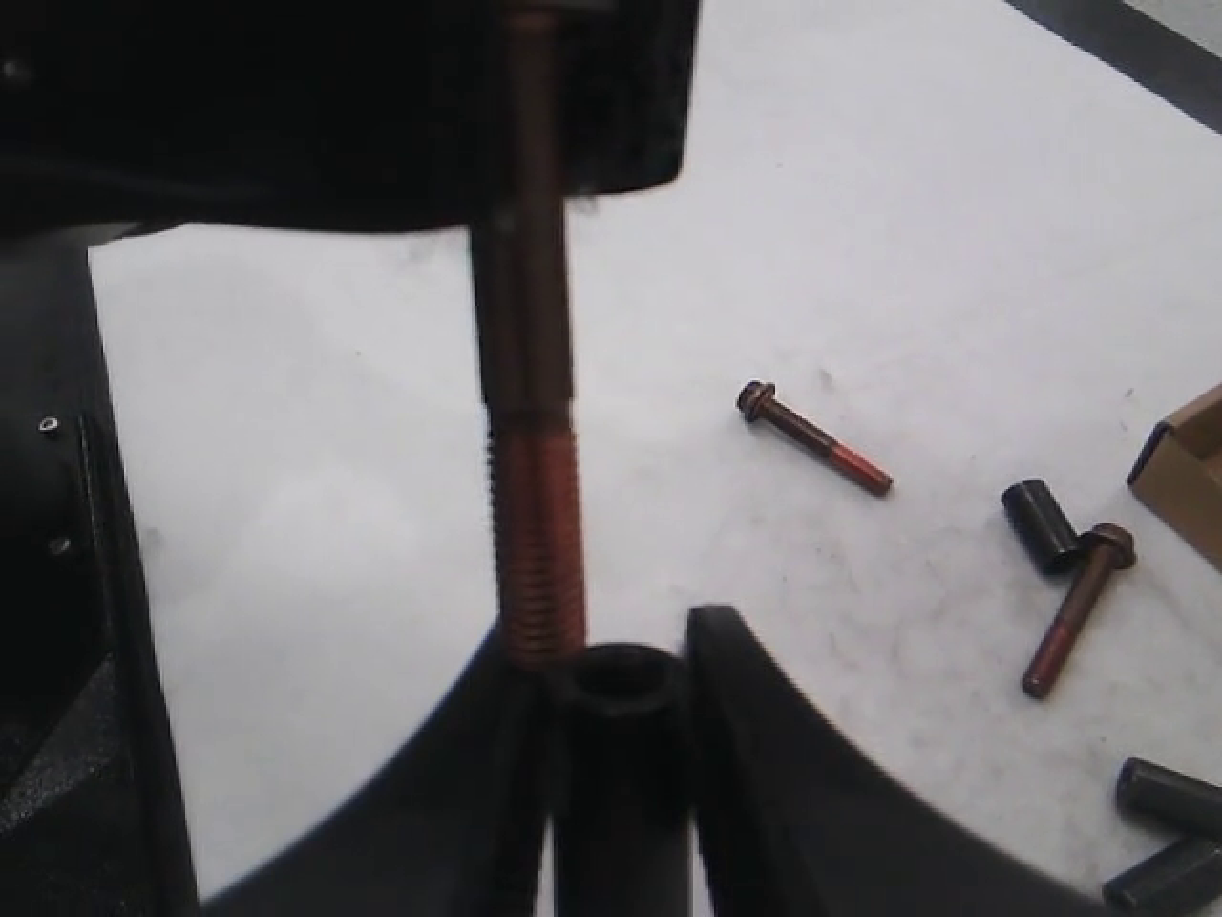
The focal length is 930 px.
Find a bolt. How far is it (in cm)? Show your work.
Position in the image: (1110, 543)
Edge pixels: (1022, 682), (1121, 530)
Size in the image = √((1121 - 1022)² + (682 - 530)²) = 181 px
True size ≈ 7.0 cm
Depth = focal length · true size / size in the image = 930 · 7.0 / 181 = 36.0 cm
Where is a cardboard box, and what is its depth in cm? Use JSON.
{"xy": [1177, 472], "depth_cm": 35.7}
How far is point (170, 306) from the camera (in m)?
0.498
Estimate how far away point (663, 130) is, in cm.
9.7
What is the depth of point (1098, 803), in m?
0.310
